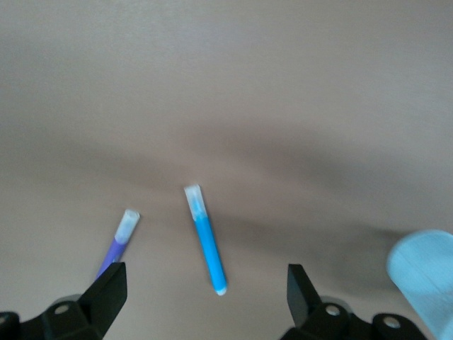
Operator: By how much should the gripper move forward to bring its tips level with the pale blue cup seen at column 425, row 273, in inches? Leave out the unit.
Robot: 3.1
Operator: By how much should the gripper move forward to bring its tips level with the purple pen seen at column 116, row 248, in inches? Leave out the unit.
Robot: 5.3
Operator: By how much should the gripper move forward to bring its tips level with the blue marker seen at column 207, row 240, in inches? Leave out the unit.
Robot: 5.1
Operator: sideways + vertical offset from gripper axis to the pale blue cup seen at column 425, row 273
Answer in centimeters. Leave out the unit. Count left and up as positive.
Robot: [-19.4, -4.4]
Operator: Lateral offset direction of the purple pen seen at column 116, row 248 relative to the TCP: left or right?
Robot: left
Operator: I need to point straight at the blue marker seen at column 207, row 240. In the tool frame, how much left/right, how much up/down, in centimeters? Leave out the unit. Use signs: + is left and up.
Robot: [+1.0, -3.0]
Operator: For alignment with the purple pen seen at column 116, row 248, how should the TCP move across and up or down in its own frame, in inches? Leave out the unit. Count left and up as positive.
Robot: [+4.4, -1.6]
